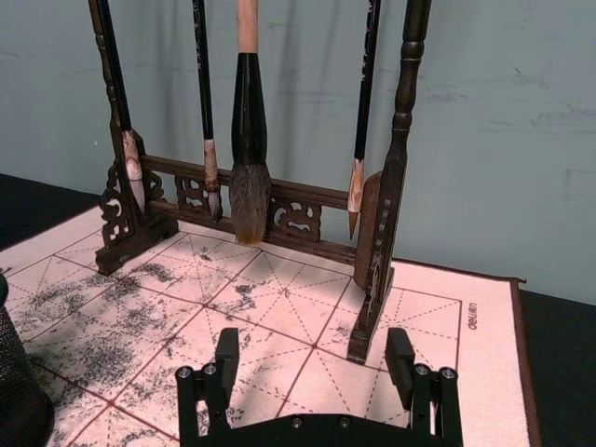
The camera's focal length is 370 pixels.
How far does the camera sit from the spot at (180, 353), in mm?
270
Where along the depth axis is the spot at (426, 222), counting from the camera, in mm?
364
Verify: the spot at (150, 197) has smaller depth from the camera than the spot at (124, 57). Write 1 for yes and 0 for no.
1
